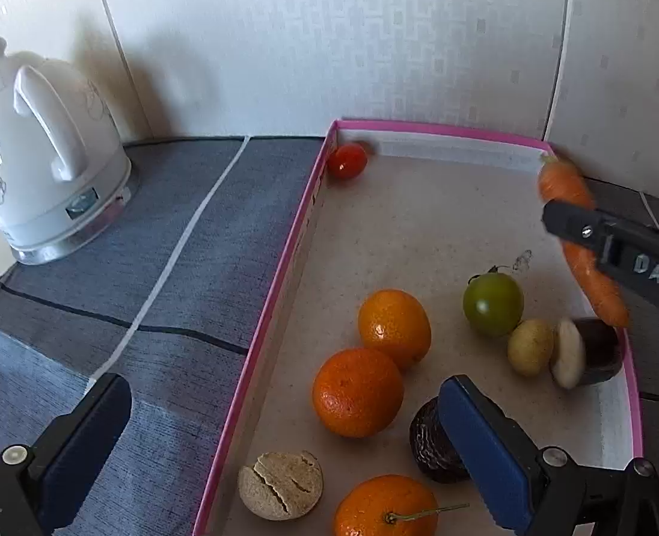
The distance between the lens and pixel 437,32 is 226 millimeters.
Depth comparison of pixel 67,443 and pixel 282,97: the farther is pixel 282,97.
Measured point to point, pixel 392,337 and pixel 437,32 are 221 millimeters apart.
